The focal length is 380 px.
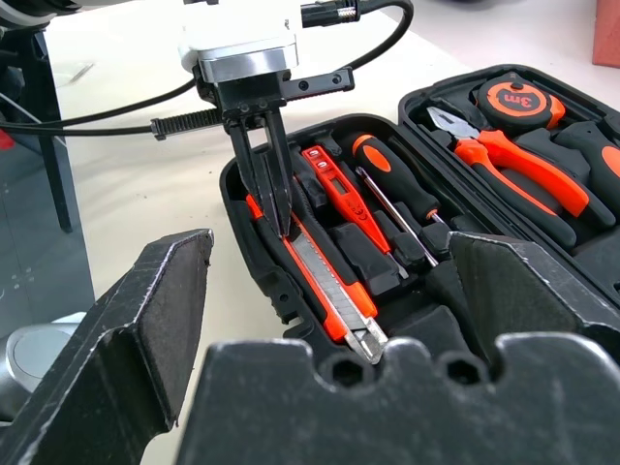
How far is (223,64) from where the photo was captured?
172mm

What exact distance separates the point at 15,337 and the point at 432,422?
404 millimetres

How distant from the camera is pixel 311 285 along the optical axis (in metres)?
0.22

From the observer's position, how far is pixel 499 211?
0.23 metres

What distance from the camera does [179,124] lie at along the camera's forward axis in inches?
9.19

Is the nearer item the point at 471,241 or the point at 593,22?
the point at 471,241

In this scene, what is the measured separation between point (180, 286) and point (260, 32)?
5.36 inches

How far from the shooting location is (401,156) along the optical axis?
0.930ft

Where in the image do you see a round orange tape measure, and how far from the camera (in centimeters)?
(513,98), 31.0 centimeters

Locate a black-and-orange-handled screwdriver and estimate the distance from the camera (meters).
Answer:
(396,195), 0.260 meters

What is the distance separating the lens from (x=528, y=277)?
0.229ft

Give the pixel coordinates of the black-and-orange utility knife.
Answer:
(324,282)

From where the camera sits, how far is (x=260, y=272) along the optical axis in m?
0.22

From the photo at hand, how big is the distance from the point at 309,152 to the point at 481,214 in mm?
126

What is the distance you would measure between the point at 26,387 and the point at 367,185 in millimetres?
308

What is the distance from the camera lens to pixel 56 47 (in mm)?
459

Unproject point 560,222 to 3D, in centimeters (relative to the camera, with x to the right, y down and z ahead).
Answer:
(14.9, -0.4, 22.8)

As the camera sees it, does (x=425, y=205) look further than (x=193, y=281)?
Yes

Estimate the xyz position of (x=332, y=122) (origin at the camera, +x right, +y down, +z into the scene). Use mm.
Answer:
(20, -82, 298)

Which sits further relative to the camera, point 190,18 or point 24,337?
point 24,337
